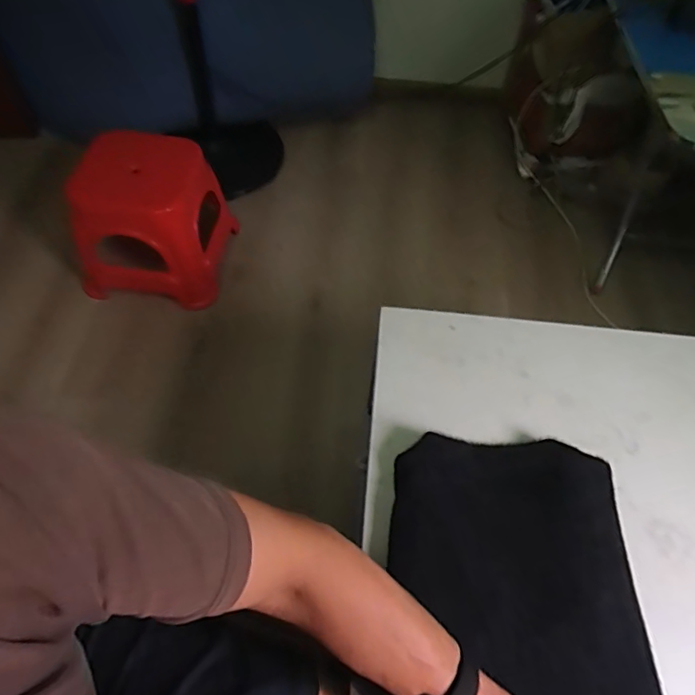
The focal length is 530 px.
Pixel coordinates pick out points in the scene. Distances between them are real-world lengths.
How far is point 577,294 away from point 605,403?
0.69 metres

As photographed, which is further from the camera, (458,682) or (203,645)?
(203,645)

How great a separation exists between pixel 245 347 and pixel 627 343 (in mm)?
896

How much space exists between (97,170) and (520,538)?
1014mm

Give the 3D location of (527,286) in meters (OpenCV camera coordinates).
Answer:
(0.445, -0.151, 1.299)

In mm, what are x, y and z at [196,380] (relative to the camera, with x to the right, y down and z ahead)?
(-387, 85, 1345)

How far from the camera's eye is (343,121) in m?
1.51

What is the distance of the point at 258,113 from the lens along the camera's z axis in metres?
1.51

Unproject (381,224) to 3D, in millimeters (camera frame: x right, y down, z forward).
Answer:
(86, -310, 1332)

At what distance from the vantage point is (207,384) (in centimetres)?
134.8

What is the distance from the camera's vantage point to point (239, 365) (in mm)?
1341

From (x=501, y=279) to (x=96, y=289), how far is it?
3.112 feet

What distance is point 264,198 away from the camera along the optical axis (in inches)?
55.23

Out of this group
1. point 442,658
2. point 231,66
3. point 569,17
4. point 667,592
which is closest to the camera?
point 442,658

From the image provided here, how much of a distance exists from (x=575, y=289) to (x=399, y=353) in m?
0.78

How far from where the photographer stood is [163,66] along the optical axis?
4.603ft

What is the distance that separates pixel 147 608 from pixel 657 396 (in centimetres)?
62.3

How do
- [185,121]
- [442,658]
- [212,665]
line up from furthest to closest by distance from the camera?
1. [185,121]
2. [212,665]
3. [442,658]

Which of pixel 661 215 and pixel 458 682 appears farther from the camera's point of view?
pixel 661 215

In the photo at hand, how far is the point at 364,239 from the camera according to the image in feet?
4.32

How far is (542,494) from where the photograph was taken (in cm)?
55.8

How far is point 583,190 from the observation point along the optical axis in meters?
1.43

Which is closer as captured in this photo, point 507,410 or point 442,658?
point 442,658
